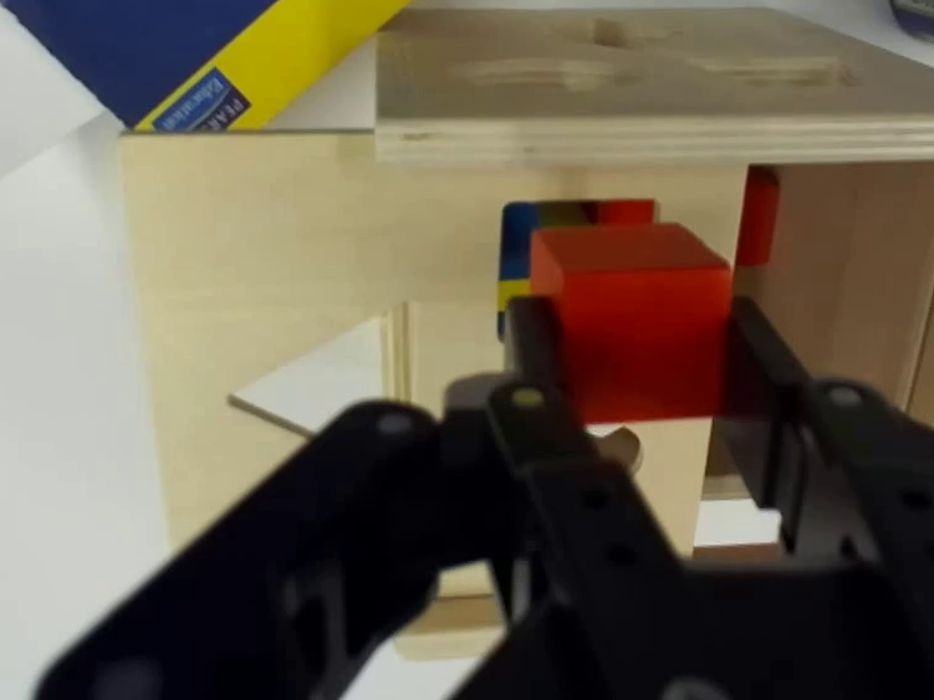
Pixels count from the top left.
Quick one: depth of the red block at (634, 279) in centimetres? Just the number.
15.4
Width across the red block at (634, 279), please. I need it in centimetres. Just the number.
2.9
